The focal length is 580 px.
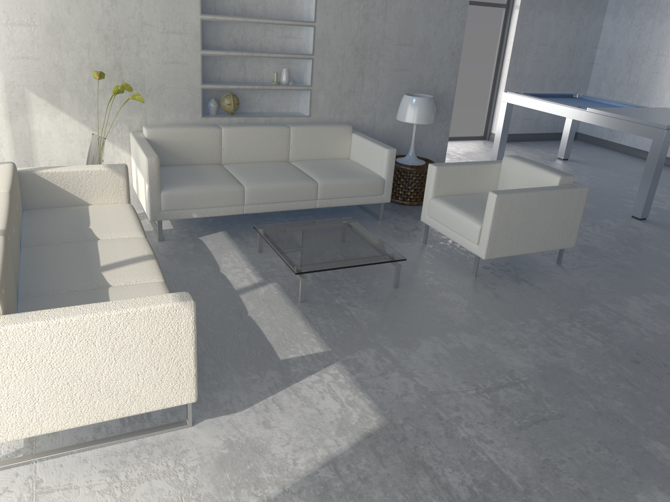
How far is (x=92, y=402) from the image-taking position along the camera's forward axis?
202cm

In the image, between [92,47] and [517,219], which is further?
[92,47]

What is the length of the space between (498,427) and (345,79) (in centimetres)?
345

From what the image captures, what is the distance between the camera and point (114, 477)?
2034 mm

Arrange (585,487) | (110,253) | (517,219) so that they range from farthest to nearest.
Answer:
(517,219) → (110,253) → (585,487)

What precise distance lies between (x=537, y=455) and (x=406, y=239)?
228 cm

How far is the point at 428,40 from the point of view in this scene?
520 cm

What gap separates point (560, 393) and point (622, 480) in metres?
0.54

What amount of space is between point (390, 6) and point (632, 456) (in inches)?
156

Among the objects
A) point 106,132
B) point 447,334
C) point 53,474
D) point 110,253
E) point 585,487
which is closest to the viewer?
point 53,474

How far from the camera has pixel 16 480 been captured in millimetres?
1988

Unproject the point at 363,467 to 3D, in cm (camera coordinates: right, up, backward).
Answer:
(11, -81, -217)

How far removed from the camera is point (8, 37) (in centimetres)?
386

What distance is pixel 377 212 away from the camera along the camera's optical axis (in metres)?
4.92

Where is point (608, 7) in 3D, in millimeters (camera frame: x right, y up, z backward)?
(3775, 3360, -7998)

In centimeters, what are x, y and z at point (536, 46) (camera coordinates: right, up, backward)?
(270, 273, -776)

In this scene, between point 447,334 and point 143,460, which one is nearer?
point 143,460

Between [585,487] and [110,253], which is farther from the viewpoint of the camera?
[110,253]

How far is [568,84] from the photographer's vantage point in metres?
8.26

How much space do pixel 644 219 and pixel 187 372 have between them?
4647 millimetres

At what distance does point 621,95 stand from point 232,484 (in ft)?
25.9

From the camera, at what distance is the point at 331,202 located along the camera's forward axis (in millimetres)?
4446

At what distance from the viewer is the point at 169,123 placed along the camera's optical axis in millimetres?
4518
